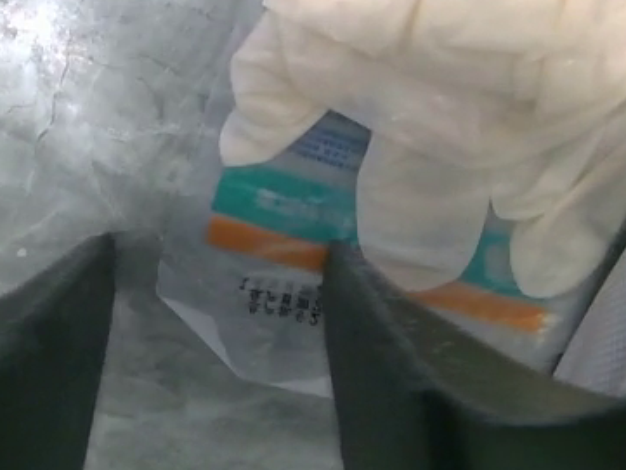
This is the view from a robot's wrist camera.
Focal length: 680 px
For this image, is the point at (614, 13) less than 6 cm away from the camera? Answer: no
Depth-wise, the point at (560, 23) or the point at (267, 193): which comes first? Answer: the point at (560, 23)
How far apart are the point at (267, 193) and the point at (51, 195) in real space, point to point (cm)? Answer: 4.7 cm
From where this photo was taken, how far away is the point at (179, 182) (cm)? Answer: 14.4 cm
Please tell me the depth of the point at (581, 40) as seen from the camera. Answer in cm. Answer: 12.7 cm
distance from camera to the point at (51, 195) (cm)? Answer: 14.3 cm
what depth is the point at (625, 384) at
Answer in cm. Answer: 14.0 cm
